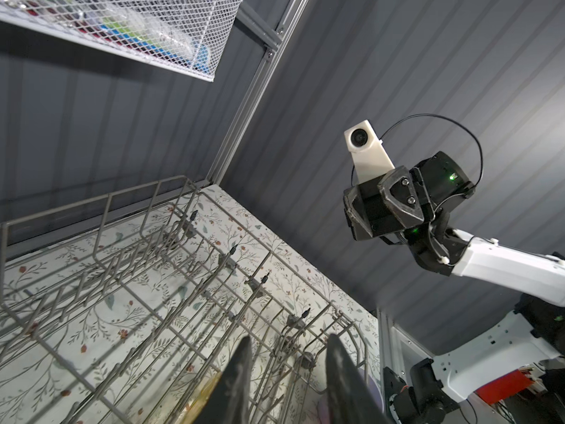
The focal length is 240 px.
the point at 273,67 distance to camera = 69 cm
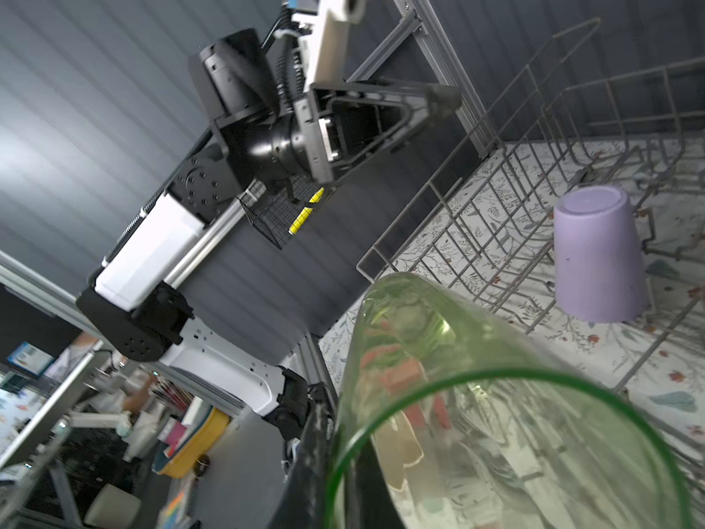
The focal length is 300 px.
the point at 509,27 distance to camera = 59 cm
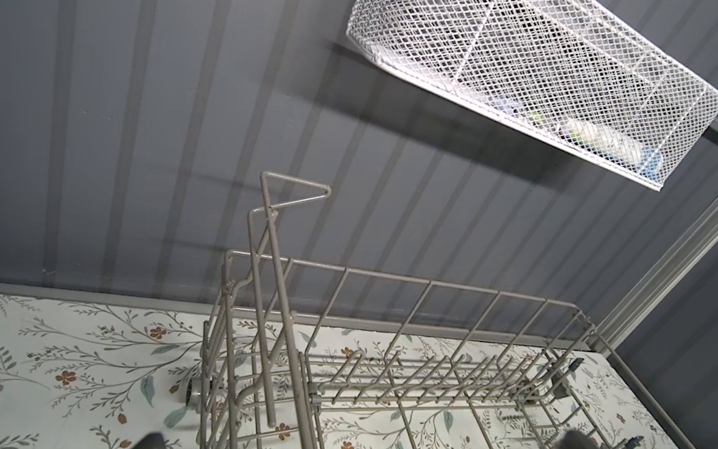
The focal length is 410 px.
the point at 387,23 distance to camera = 31 cm
